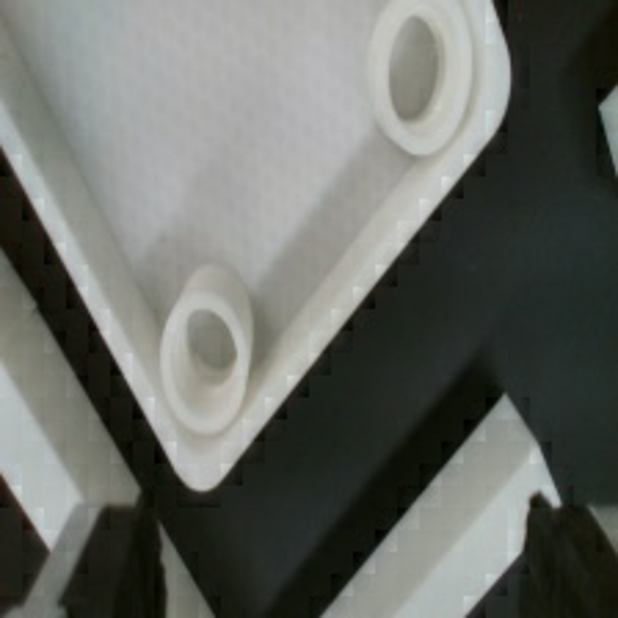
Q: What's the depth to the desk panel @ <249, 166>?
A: 18.3 cm
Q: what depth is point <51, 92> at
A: 17.3 cm
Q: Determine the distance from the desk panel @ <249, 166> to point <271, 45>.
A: 2.9 cm
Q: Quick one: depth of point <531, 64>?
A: 18.2 cm
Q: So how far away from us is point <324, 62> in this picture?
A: 17.6 cm
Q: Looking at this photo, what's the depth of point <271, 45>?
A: 17.4 cm
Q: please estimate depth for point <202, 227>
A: 18.6 cm
